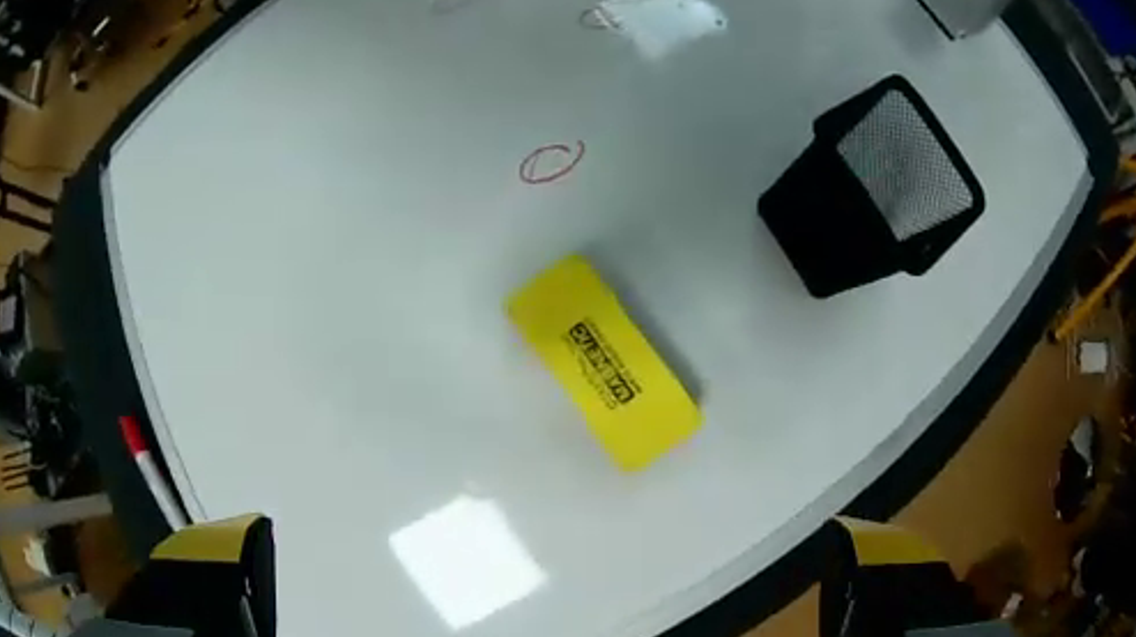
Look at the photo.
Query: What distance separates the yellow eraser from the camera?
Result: Approx. 9.1 inches
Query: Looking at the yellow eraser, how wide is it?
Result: Approx. 1.8 inches
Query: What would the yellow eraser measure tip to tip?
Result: Approx. 4.3 inches
